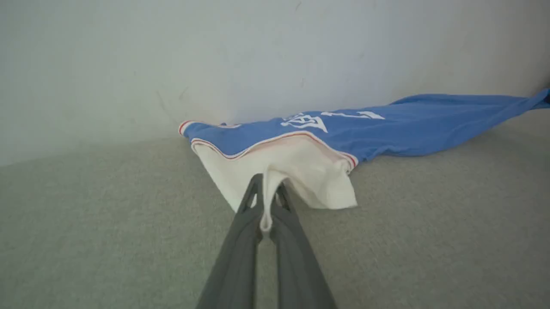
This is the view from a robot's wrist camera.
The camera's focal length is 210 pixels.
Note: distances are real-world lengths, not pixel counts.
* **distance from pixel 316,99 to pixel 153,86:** 30 cm
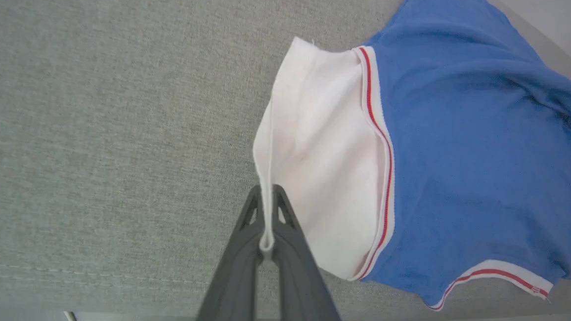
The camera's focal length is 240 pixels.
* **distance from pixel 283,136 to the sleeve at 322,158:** 3 cm
